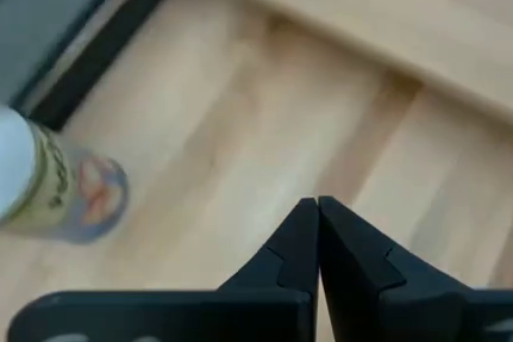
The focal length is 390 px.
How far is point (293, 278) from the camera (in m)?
0.062
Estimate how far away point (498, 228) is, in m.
0.252
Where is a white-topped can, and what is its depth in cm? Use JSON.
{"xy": [5, 178], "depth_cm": 20.4}
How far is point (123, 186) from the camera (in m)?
0.289
